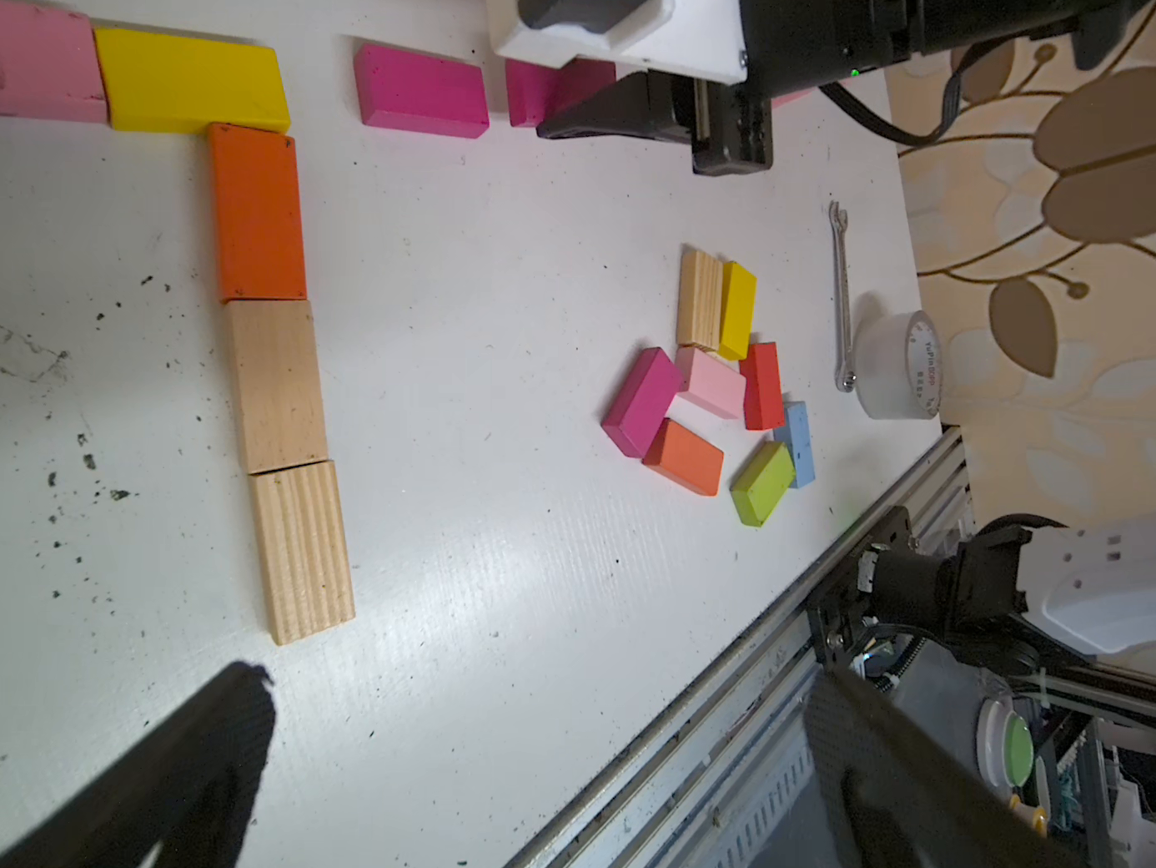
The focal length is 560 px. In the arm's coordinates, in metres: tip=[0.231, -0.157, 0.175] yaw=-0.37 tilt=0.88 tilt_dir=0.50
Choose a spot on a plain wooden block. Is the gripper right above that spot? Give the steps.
Plain wooden block: pixel (309, 598)
Going straight down, the gripper lands at: (301, 571)
Gap right in the image ≈ 0.003 m
Gap up in the image ≈ -0.010 m
Image right, in the arm's axes = (cos(yaw), sin(yaw)) = (cos(-0.37), sin(-0.37)) = (0.932, -0.362)
Image up, in the arm's axes = (-sin(yaw), cos(yaw)) = (0.362, 0.932)
Move = gap right × image right + gap up × image up = 0.003 × (0.932, -0.362) + (-0.010) × (0.362, 0.932) = (-0.001, -0.010) m
New position = tip + move = (0.231, -0.157) + (-0.001, -0.010) = (0.230, -0.167) m
Length of the move = √((-0.001)² + (-0.010)²) = 0.010 m
Lined up (within 0.02 m)? 0.010 < 0.02, so yes
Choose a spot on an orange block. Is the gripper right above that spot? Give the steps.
Orange block: pixel (253, 157)
Going straight down, the gripper lands at: (301, 571)
Gap right in the image ≈ -0.028 m
Gap up in the image ≈ 0.144 m
Image right, in the arm's axes = (cos(yaw), sin(yaw)) = (cos(-0.37), sin(-0.37)) = (0.932, -0.362)
Image up, in the arm's axes = (-sin(yaw), cos(yaw)) = (0.362, 0.932)
Move = gap right × image right + gap up × image up = -0.028 × (0.932, -0.362) + 0.144 × (0.362, 0.932) = (0.026, 0.144) m
New position = tip + move = (0.231, -0.157) + (0.026, 0.144) = (0.257, -0.013) m
Length of the move = √(0.026² + 0.144²) = 0.146 m
Lined up (within 0.02 m)? 0.146 ≥ 0.02, so no
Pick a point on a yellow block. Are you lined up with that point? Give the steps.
Yellow block: pixel (181, 83)
Going straight down, the gripper lands at: (301, 571)
Gap right in the image ≈ -0.053 m
Gap up in the image ≈ 0.161 m
Image right, in the arm's axes = (cos(yaw), sin(yaw)) = (cos(-0.37), sin(-0.37)) = (0.932, -0.362)
Image up, in the arm's axes = (-sin(yaw), cos(yaw)) = (0.362, 0.932)
Move = gap right × image right + gap up × image up = -0.053 × (0.932, -0.362) + 0.161 × (0.362, 0.932) = (0.009, 0.169) m
New position = tip + move = (0.231, -0.157) + (0.009, 0.169) = (0.240, 0.012) m
Length of the move = √(0.009² + 0.169²) = 0.169 m
Lined up (within 0.02 m)? 0.169 ≥ 0.02, so no
